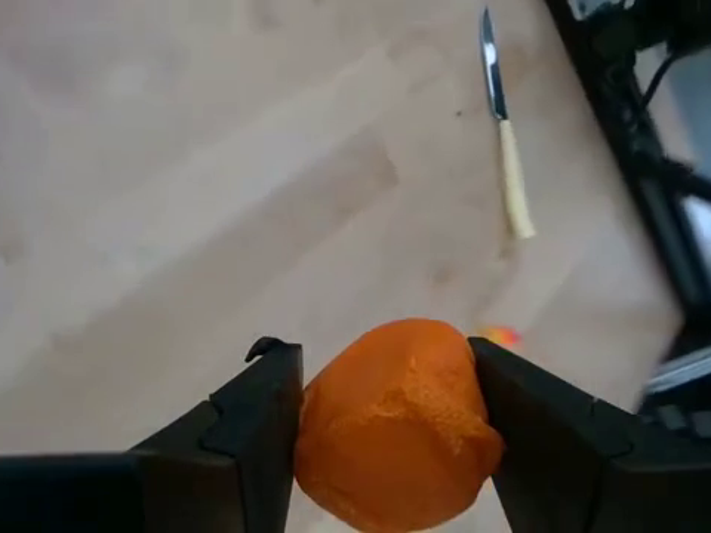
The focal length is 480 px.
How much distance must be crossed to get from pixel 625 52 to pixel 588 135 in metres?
0.086

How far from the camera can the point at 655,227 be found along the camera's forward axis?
57.3 cm

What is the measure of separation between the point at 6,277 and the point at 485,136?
37.5 cm

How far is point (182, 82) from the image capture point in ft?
0.950

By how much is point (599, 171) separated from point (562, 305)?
164 mm

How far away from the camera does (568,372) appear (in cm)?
48.3

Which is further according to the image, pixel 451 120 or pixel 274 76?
pixel 451 120

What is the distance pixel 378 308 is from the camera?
360 millimetres

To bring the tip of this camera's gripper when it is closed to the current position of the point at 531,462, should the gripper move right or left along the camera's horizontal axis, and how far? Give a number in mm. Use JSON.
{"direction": "right", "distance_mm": 22}

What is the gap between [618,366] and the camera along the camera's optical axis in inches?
20.97

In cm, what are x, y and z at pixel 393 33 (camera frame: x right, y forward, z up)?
(3.0, 38.3, 18.6)

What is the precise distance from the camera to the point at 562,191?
494 mm

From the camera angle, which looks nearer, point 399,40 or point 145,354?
point 145,354

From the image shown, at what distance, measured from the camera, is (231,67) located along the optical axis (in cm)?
30.7

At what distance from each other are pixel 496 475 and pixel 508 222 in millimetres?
382

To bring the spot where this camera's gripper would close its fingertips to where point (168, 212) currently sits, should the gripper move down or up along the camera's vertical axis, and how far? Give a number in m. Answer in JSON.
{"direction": "up", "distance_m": 0.052}

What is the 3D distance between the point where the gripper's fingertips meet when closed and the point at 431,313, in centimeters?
28.5

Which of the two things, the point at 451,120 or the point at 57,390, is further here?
the point at 451,120

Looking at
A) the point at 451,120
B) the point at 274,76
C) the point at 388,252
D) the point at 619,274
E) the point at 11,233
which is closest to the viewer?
the point at 11,233

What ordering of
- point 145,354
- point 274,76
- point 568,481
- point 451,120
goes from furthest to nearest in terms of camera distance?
point 451,120
point 274,76
point 145,354
point 568,481

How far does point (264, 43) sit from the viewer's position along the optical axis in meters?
0.321

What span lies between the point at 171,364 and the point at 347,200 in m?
0.165

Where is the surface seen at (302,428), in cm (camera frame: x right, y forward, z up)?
(-1.0, 8.9, -3.0)

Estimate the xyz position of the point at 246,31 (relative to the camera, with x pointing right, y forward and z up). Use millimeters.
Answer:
(-72, 314, 155)

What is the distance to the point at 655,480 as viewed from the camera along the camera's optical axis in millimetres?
51

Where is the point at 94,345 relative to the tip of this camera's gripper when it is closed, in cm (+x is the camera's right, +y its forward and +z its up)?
(-14.8, 14.4, -2.3)

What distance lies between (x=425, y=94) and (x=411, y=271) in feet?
0.487
